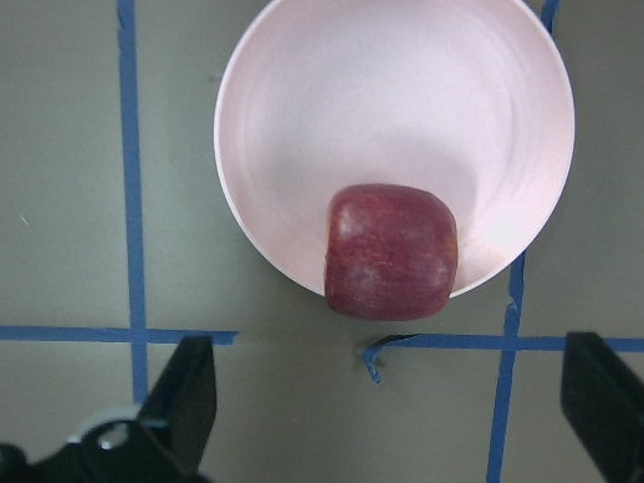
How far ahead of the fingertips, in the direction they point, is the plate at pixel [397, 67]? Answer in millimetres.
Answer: 193 millimetres
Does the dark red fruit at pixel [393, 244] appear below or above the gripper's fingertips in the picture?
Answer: above
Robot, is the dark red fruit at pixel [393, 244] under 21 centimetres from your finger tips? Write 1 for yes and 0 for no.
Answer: 1
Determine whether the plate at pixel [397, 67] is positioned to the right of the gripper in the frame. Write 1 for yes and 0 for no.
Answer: 1
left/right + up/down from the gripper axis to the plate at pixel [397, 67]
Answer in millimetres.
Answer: right by 14 millimetres; up by 83 millimetres
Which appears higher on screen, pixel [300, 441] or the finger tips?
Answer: the finger tips
